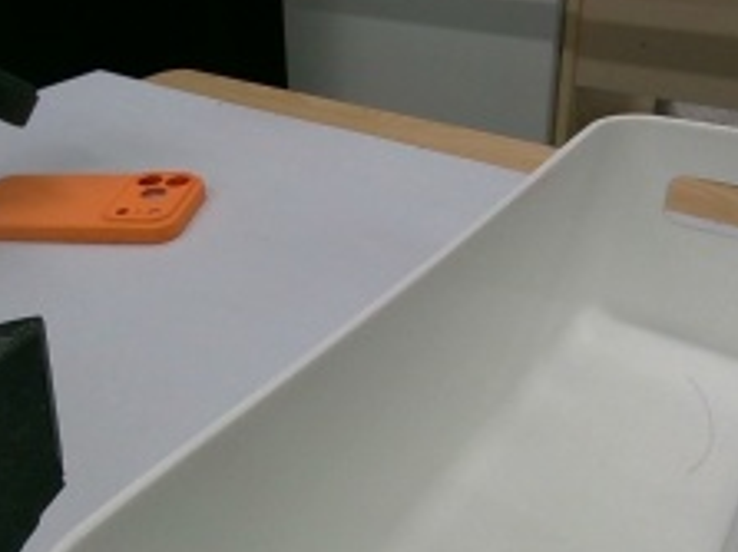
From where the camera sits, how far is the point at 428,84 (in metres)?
1.724

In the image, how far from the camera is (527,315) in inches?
10.89

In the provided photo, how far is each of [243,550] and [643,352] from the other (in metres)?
0.206

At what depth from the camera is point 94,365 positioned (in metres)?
0.321

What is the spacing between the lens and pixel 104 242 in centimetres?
41.9

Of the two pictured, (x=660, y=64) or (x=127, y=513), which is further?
(x=660, y=64)

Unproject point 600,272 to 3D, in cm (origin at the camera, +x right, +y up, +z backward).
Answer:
(10.1, 0.1, -31.8)

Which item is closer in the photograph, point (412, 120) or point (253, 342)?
point (253, 342)

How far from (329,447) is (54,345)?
0.678 ft

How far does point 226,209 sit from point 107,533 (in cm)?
33.5

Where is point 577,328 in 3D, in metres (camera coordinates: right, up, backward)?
(0.091, -0.023, -0.318)

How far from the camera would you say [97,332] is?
343mm

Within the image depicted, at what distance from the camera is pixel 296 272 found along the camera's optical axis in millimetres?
383

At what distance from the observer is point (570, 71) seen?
1.534 m

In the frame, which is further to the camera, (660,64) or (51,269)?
(660,64)

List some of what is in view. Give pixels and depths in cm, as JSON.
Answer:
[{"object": "case", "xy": [77, 206], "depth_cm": 43.8}]

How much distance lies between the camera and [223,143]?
54.8 centimetres

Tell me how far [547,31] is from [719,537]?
1418 millimetres
